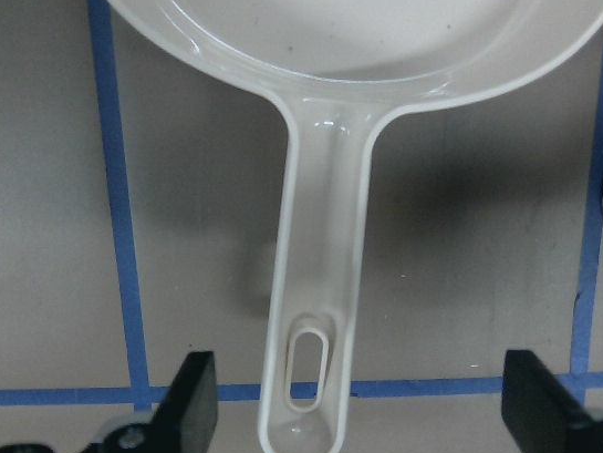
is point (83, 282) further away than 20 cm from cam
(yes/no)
yes
